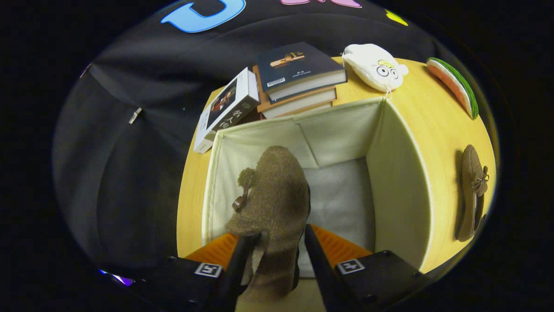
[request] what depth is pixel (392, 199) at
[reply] 13 cm
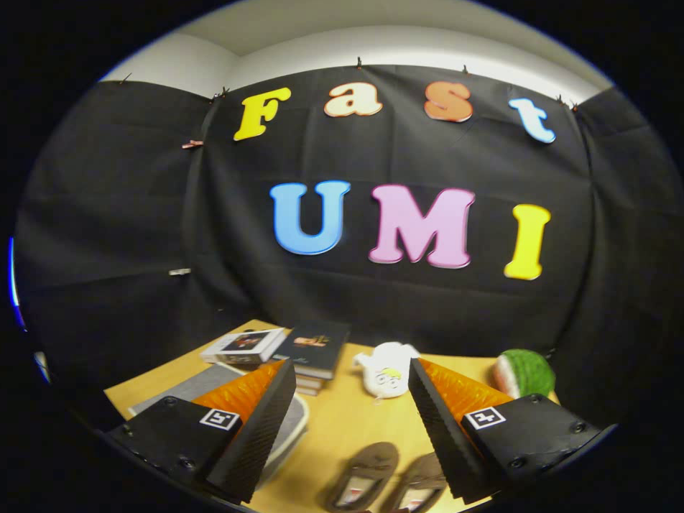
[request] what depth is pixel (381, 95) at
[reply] 72 cm
